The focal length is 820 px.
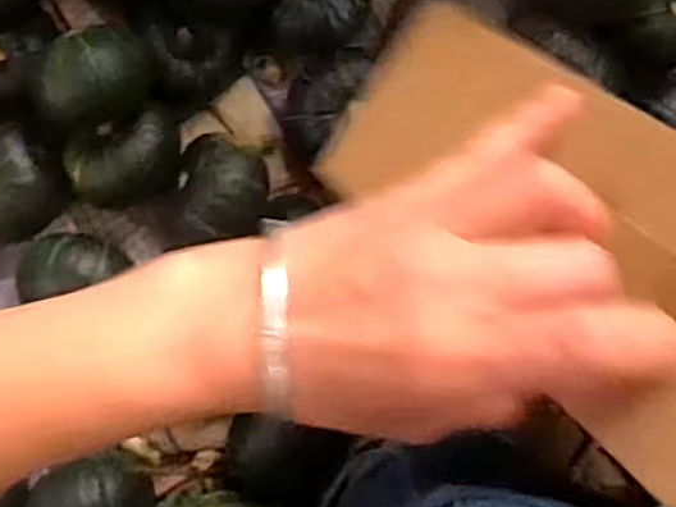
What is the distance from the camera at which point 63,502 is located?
22.13 inches

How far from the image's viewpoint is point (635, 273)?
255mm

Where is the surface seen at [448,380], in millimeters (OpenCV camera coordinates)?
(28, 33, 232)

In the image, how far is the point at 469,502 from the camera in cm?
28.6

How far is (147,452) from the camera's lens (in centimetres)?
62.0

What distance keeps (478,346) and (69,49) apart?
0.392 metres

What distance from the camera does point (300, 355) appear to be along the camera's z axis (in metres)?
0.252

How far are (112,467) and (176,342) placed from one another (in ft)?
1.159

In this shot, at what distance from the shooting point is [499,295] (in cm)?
24.2

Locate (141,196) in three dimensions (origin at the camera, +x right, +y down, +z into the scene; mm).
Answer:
(-140, -40, 569)

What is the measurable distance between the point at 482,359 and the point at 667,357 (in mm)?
46

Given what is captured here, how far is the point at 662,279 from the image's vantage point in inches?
9.85

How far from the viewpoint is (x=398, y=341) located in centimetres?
23.5

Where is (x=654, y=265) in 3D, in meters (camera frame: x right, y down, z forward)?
(0.089, 0.002, 0.253)

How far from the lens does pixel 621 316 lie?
8.74 inches
